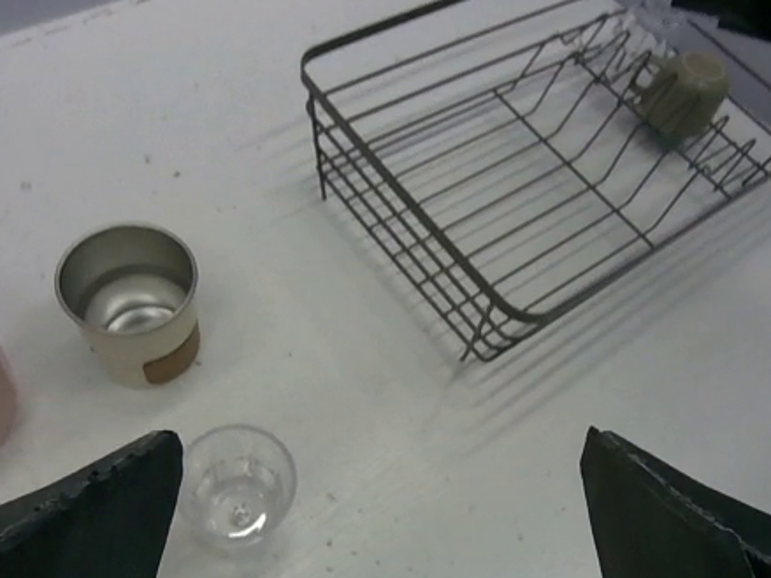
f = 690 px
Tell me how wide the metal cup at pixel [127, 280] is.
roughly 7.6 cm
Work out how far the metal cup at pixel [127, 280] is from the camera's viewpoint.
43.0 cm from the camera.
